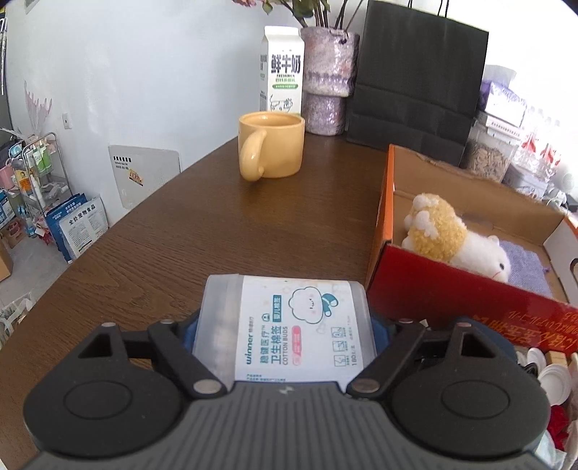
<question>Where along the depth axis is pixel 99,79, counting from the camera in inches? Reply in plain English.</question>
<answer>About 29.3 inches.</answer>
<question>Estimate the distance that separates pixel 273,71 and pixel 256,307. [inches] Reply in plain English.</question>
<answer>~18.9 inches</answer>
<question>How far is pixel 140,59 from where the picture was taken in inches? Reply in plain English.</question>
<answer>It's about 26.0 inches away.</answer>
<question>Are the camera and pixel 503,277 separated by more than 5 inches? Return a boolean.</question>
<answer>True</answer>
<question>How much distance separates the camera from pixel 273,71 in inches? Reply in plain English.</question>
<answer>Close to 17.3 inches.</answer>
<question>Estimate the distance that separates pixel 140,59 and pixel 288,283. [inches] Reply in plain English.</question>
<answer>They're about 38.1 inches apart.</answer>
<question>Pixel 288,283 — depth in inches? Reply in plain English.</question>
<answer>Around 4.8 inches.</answer>
